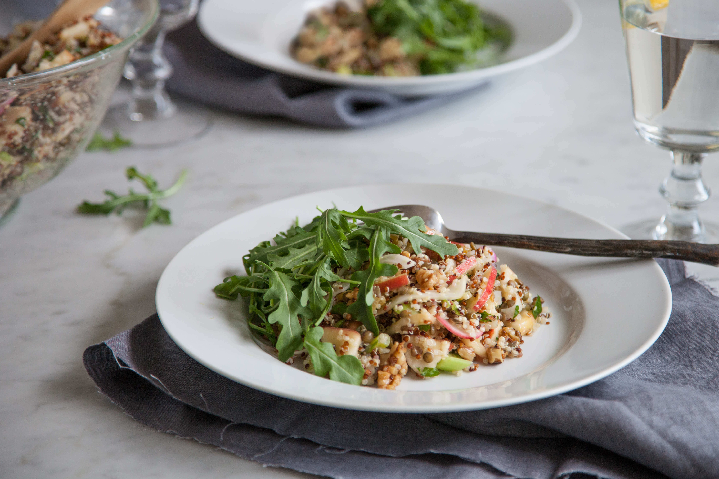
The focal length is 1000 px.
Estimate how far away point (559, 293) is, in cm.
57.0
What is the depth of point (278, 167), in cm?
77.5
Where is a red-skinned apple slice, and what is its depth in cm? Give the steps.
Location: (459, 329)
Endpoints: (435, 317), (480, 335)
Size in the image = sqrt((480 - 435)^2 + (335 - 317)^2) = 48 px
True size ≈ 2.5 cm
Depth = focal length * true size / size in the image = 1000 * 2.5 / 48 = 52.1 cm
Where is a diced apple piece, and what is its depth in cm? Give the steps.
Location: (486, 291)
Endpoints: (476, 310), (496, 268)
Size in the image = sqrt((496 - 476)^2 + (310 - 268)^2) = 47 px
True size ≈ 2.5 cm
Depth = focal length * true size / size in the image = 1000 * 2.5 / 47 = 53.2 cm
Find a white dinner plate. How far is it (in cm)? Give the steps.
Location: (548, 360)
Endpoints: (156, 299), (670, 306)
Size in the image = sqrt((670 - 156)^2 + (306 - 299)^2) = 514 px
True size ≈ 27.3 cm
Depth = focal length * true size / size in the image = 1000 * 27.3 / 514 = 53.1 cm
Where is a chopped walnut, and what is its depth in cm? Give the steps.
Location: (392, 367)
Endpoints: (384, 388), (401, 342)
Size in the image = sqrt((401 - 384)^2 + (388 - 342)^2) = 49 px
True size ≈ 2.5 cm
Depth = focal length * true size / size in the image = 1000 * 2.5 / 49 = 51.0 cm
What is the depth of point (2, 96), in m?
0.575
